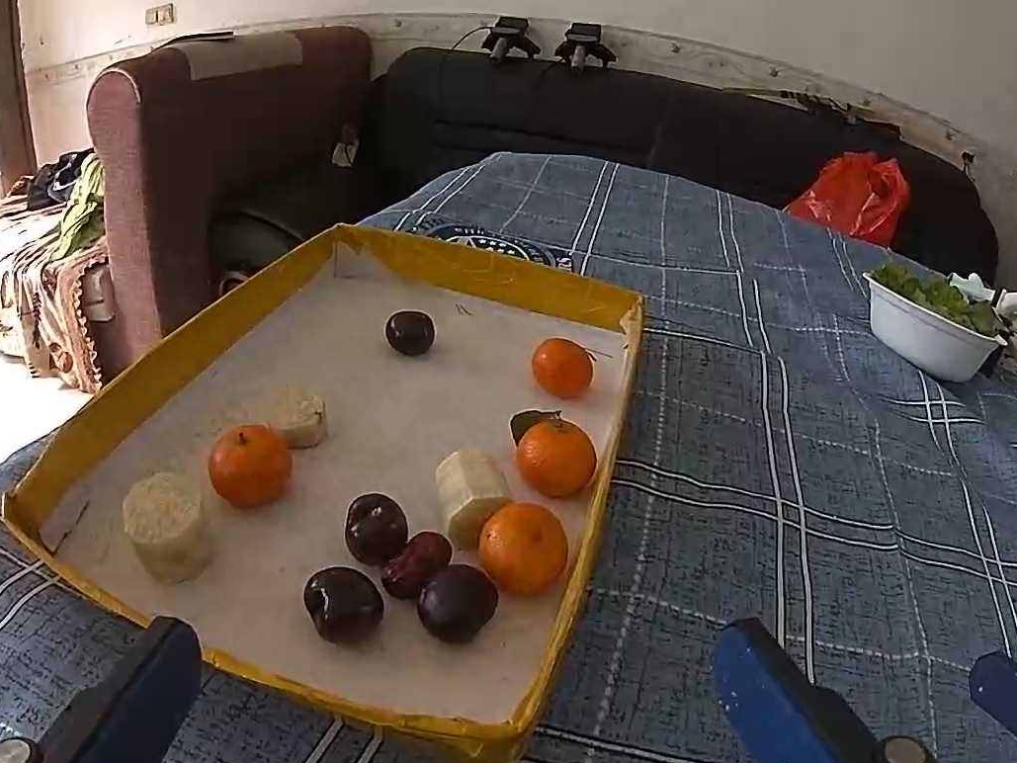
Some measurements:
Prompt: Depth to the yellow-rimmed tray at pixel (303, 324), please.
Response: approximately 37.8 cm

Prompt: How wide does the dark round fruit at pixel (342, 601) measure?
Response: approximately 2.6 cm

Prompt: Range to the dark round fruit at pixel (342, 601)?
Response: approximately 20.7 cm

